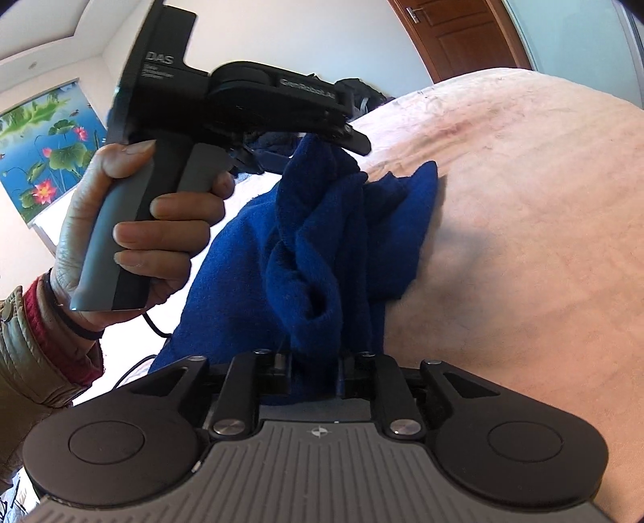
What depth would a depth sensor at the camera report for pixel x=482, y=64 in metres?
~1.620 m
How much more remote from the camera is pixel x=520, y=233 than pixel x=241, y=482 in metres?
~0.104 m
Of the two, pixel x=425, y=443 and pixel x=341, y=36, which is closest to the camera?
Pixel x=425, y=443
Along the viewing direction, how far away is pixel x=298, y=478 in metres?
~0.042 m
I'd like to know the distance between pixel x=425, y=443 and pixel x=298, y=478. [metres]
~0.028 m
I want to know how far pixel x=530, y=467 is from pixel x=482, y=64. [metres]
~2.538 m
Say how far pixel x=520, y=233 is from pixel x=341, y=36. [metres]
~2.407 m
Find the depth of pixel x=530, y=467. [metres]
~0.037 m
